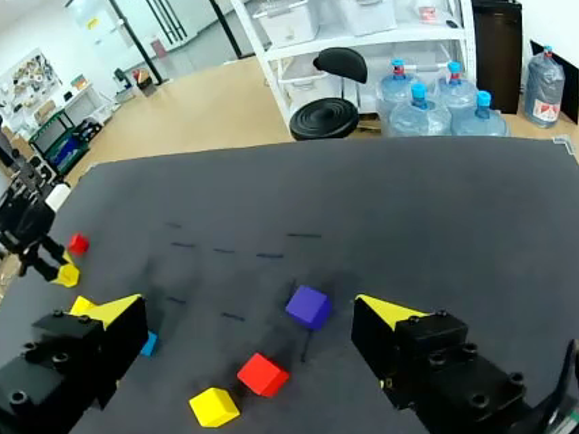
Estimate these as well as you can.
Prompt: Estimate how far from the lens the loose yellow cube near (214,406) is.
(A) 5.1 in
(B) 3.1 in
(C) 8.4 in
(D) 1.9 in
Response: C

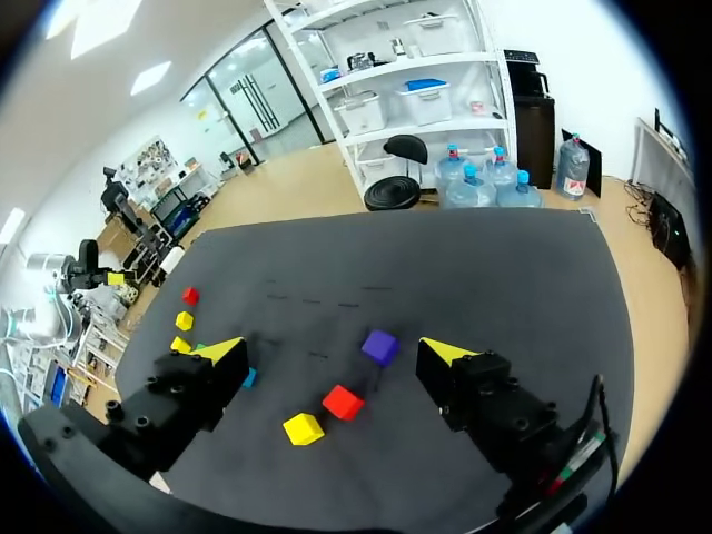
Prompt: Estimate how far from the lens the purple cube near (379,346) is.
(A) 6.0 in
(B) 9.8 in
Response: B

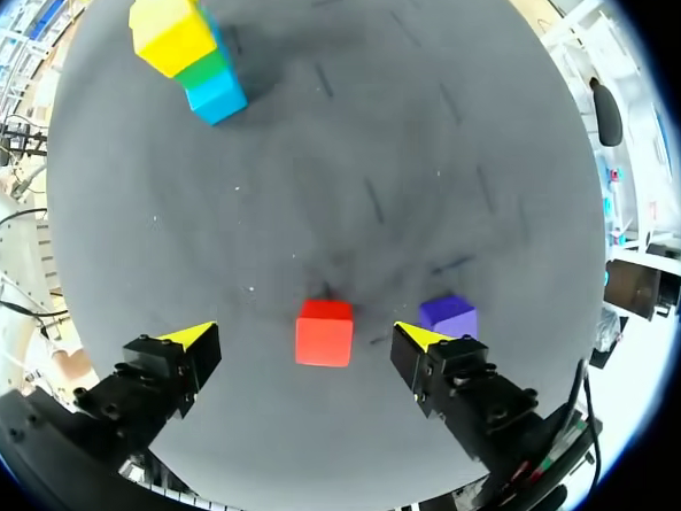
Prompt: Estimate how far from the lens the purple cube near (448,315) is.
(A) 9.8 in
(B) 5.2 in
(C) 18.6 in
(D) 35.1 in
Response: B

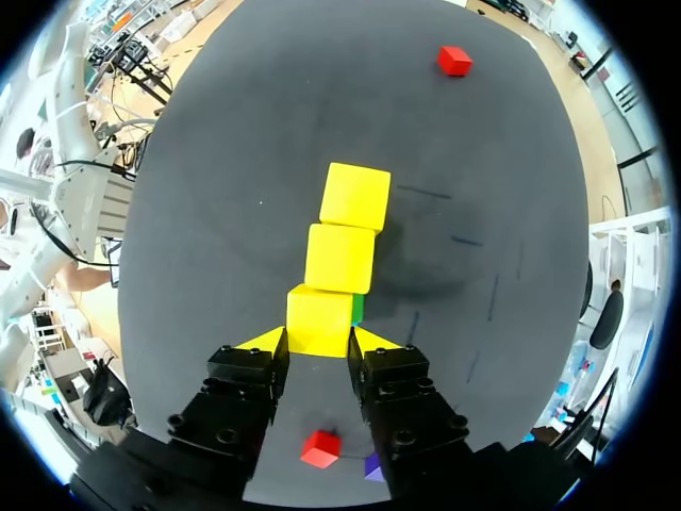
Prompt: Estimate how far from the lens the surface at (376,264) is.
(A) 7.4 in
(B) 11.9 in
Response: A

